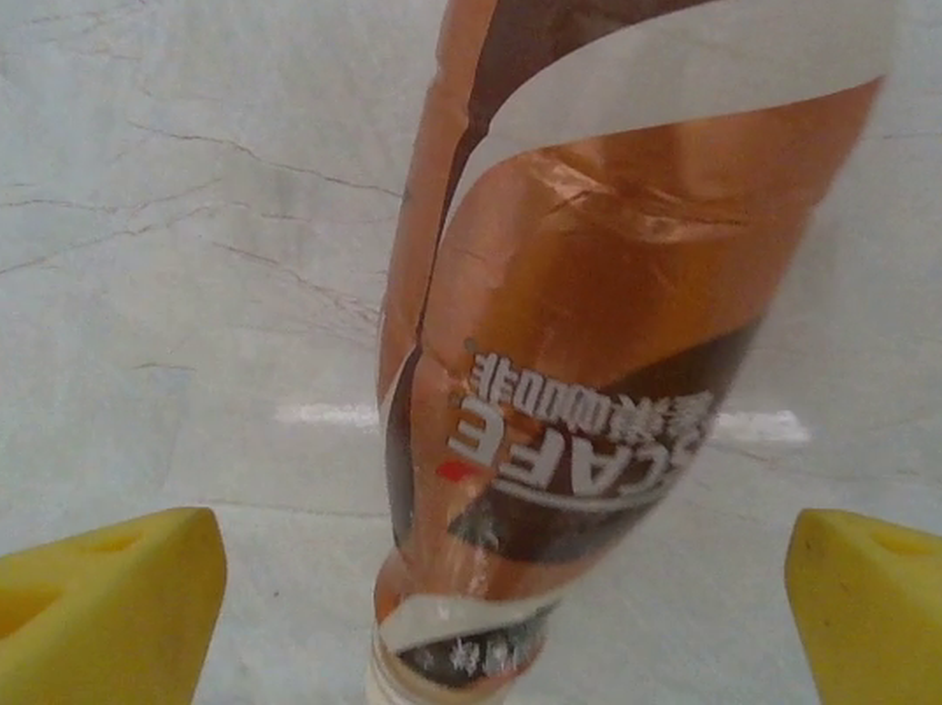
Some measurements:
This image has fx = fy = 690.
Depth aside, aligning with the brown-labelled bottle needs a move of 1.2 cm right and 3.5 cm up.
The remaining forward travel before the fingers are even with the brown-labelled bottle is 0.5 cm.
